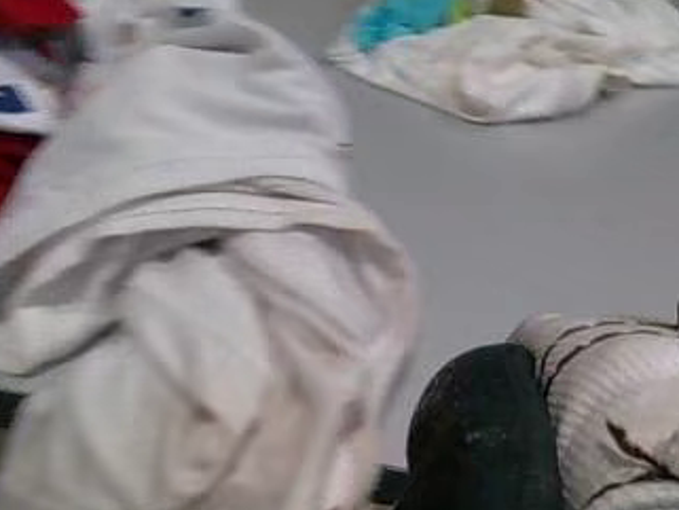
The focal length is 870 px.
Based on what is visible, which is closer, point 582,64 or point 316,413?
point 316,413

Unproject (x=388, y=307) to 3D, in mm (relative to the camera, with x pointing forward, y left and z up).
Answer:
(287, -17, -18)

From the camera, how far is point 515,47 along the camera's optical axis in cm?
55.0

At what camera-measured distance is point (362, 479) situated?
25.0 centimetres

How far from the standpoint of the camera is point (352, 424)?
25.5 cm

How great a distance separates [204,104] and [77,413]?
124 mm

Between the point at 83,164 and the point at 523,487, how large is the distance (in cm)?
27.8

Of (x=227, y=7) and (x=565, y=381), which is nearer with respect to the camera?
(x=565, y=381)

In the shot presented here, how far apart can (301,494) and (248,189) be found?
0.378 feet

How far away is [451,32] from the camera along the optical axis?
0.577m

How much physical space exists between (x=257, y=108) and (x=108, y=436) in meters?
0.135

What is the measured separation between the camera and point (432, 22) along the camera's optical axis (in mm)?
603

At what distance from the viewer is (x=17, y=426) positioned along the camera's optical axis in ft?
0.920

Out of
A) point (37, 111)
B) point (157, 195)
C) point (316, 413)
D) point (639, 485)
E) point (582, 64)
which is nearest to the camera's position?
point (639, 485)

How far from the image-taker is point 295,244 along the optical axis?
0.989 ft

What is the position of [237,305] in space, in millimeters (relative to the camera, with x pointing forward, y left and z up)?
(284, 31, -17)

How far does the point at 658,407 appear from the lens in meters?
0.063

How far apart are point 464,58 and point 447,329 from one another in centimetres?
26.1

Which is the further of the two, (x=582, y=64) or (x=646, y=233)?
(x=582, y=64)

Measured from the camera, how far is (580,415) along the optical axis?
6.7 centimetres

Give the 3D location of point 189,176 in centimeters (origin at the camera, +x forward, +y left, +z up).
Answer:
(31.0, 5.0, 2.6)

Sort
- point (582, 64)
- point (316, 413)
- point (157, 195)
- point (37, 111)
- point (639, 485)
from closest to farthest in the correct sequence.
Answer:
1. point (639, 485)
2. point (316, 413)
3. point (157, 195)
4. point (37, 111)
5. point (582, 64)

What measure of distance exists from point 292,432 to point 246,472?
0.018 metres
